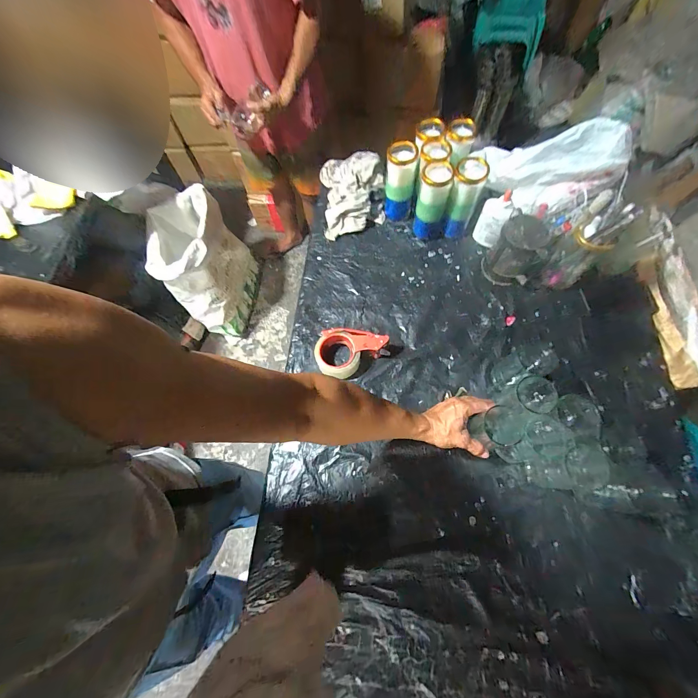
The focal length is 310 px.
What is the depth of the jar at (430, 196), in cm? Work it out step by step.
Edges: (438, 162), (428, 240)
Actual span ≈ 19.6 cm
Apparent span = √((438 − 428)² + (240 − 162)²) = 79 px
Depth = focal length × actual span / apparent span = 310 × 19.6 / 79 = 76.9 cm
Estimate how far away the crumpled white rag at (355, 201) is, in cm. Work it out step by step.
Edges: (354, 152), (354, 233)
Actual span ≈ 23.0 cm
Apparent span = 233 − 152 = 81 px
Depth = focal length × actual span / apparent span = 310 × 23.0 / 81 = 88.0 cm
